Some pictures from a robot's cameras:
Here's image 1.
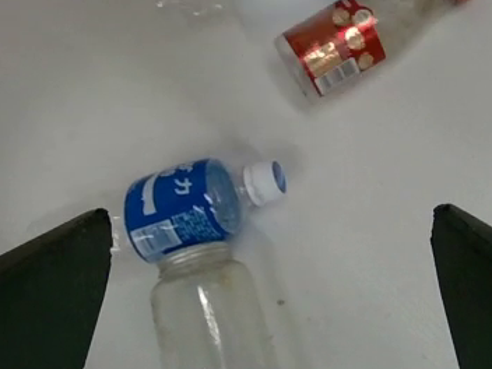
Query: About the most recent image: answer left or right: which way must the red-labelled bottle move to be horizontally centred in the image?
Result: Left.
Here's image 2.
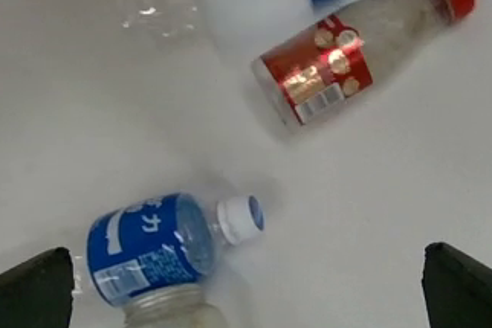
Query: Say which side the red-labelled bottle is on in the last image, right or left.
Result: Right.
